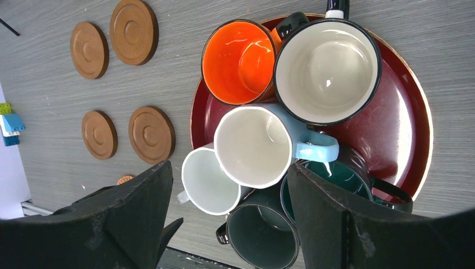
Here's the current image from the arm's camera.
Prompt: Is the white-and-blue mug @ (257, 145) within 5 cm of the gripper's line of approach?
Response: nope

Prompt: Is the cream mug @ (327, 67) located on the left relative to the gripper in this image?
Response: nope

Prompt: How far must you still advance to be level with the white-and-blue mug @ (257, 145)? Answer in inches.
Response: approximately 3.7 in

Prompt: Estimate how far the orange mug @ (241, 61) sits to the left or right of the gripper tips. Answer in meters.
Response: right by 0.013 m

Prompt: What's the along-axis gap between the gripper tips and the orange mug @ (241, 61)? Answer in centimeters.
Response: approximately 20.6 cm

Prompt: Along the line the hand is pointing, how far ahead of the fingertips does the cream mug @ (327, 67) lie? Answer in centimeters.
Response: approximately 15.9 cm

